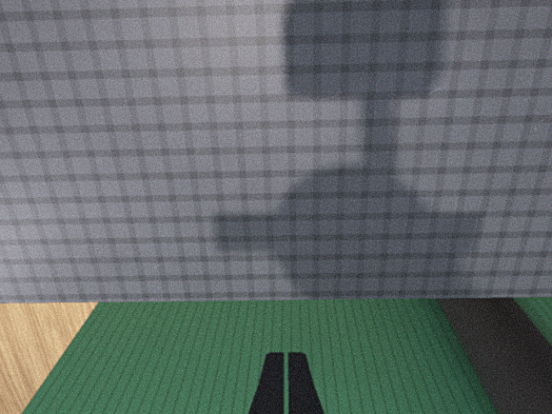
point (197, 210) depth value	24.8 cm
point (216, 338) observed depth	62.6 cm
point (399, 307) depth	67.2 cm
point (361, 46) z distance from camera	20.4 cm
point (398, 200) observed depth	24.0 cm
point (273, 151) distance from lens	23.0 cm
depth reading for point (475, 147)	22.4 cm
